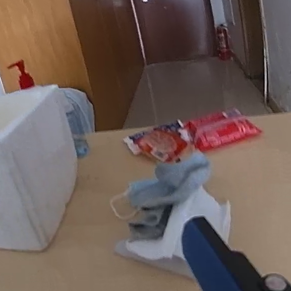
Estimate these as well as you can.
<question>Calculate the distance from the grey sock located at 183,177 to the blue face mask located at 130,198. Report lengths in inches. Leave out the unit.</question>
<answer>3.4</answer>
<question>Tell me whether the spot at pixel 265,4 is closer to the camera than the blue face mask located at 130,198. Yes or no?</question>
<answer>No</answer>
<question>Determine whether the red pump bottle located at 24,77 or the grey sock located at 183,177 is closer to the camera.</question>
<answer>grey sock</answer>
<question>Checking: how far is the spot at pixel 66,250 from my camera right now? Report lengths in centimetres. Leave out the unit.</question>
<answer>35.4</answer>
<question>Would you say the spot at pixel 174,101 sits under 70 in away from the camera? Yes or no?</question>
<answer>No</answer>
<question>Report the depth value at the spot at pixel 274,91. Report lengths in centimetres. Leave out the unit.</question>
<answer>221.0</answer>
